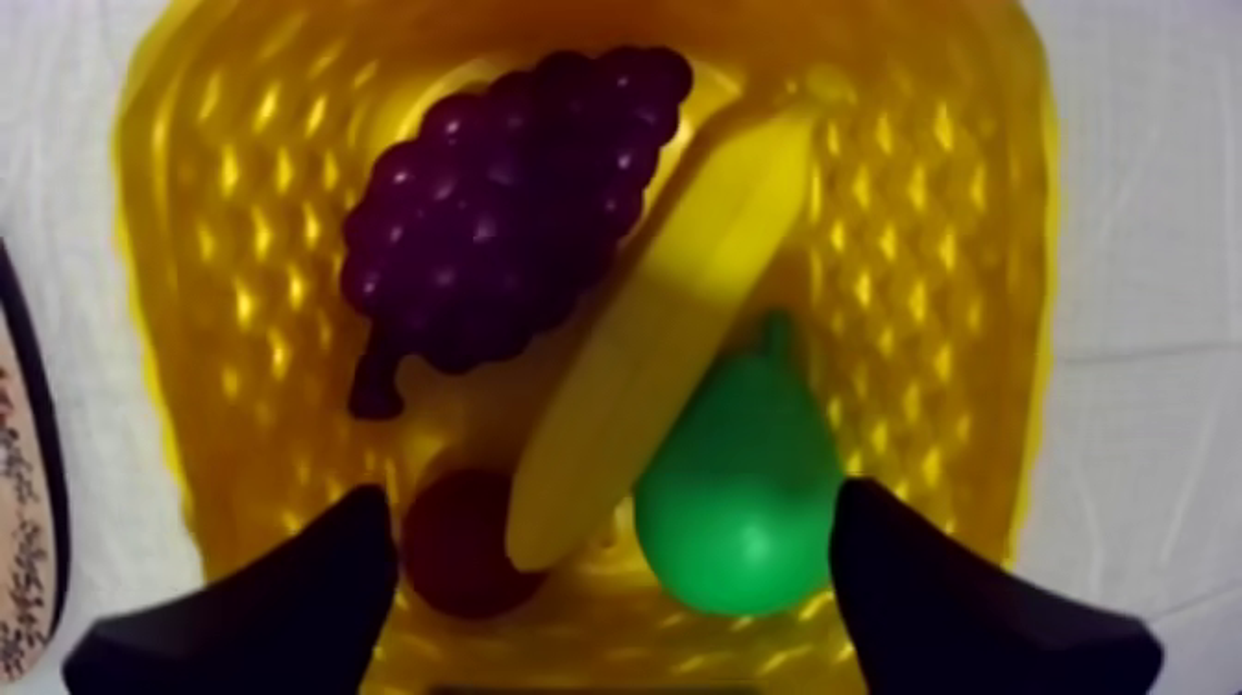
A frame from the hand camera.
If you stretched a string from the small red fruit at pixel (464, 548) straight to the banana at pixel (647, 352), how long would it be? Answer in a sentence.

A string stretched from the small red fruit to the banana would measure 79 millimeters.

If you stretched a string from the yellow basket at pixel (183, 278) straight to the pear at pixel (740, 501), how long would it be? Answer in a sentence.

A string stretched from the yellow basket to the pear would measure 144 millimeters.

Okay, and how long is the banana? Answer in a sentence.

From one end to the other, the banana is roughly 147 millimeters.

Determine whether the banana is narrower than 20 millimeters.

Nope

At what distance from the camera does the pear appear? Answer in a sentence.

The depth at the pear is 187 millimeters.

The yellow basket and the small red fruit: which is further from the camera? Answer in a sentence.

Of the two, the yellow basket and the small red fruit, the farther is the small red fruit.

